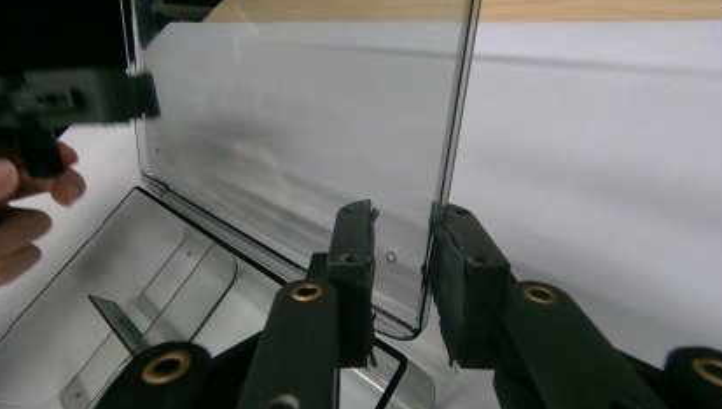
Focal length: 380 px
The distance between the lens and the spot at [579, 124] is 6.6 inches.
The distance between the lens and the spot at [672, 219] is 5.2 inches.
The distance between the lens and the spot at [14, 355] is 7.2 inches.
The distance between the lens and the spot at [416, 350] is 5.7 inches.
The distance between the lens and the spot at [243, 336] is 7.0 inches.
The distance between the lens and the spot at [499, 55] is 8.3 inches.
